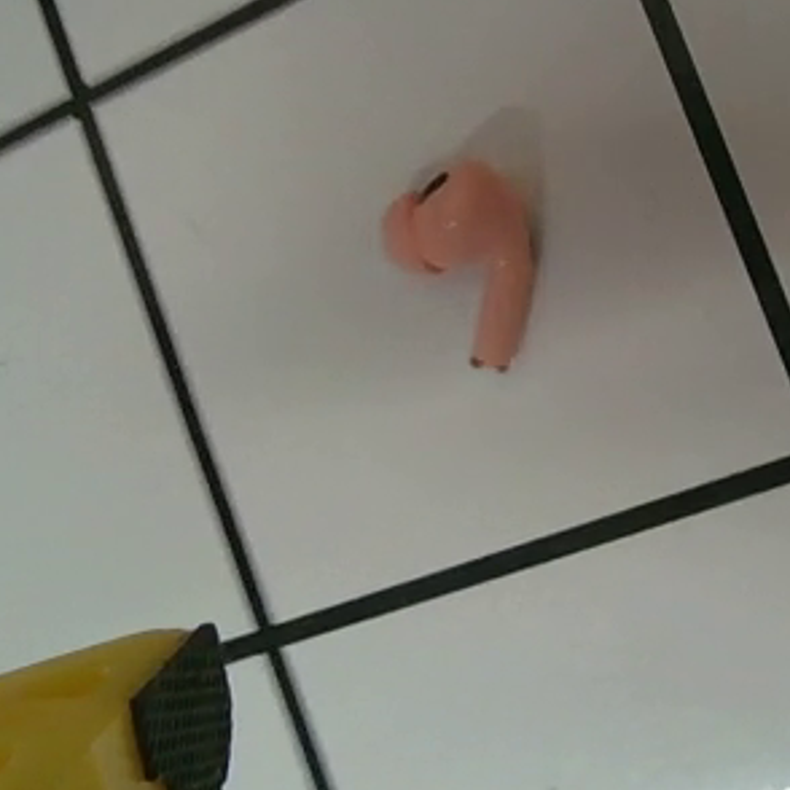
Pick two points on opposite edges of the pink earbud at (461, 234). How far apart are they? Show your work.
True span ≈ 2.6 cm
Edges: (425, 187), (526, 320)
Span in pixels = √((526 - 425)² + (320 - 187)²) = 167 px
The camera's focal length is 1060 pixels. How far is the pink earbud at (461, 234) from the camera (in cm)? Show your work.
Distance = focal length · true span / span in pixels = 1060 · 2.6 / 167 = 16.5 cm
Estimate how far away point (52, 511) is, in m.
0.192
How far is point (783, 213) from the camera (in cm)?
15.6
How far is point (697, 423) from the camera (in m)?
0.160
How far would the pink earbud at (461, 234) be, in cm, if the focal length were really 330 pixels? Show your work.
Distance = focal length · true span / span in pixels = 330 · 2.6 / 167 = 5.1 cm
